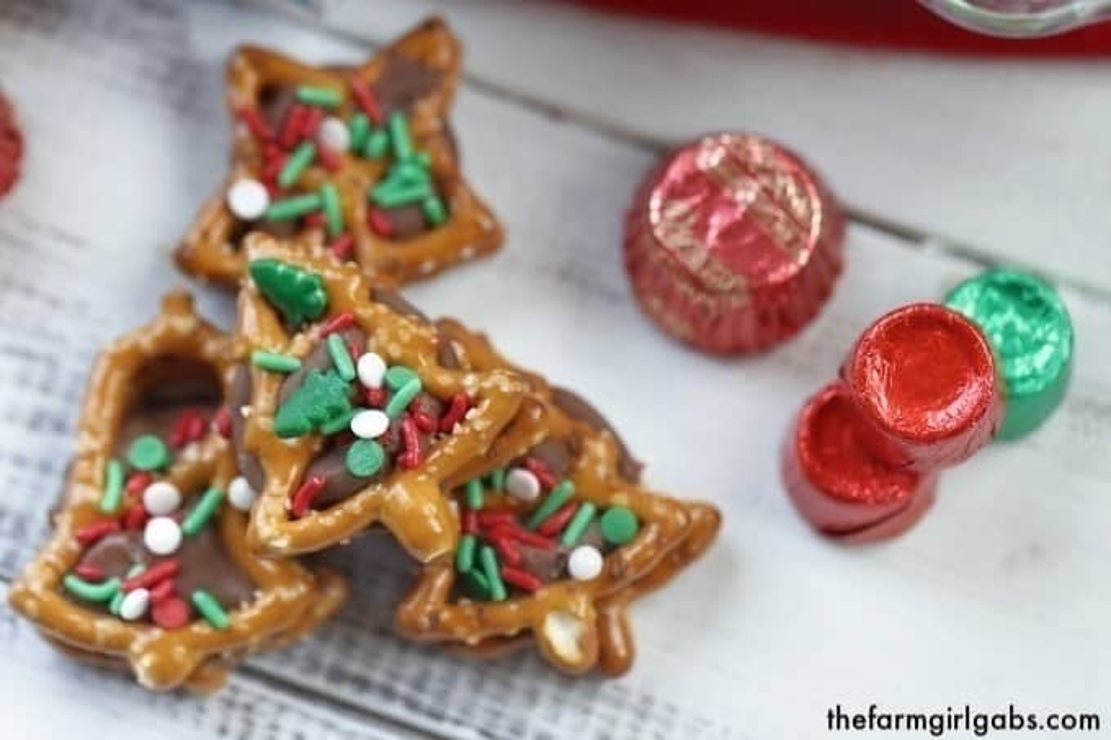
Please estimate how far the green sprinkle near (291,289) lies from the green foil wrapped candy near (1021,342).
about 96 millimetres
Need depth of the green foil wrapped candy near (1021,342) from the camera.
about 399 millimetres
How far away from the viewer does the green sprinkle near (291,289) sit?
about 376 millimetres
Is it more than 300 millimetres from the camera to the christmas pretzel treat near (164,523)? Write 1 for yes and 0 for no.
1
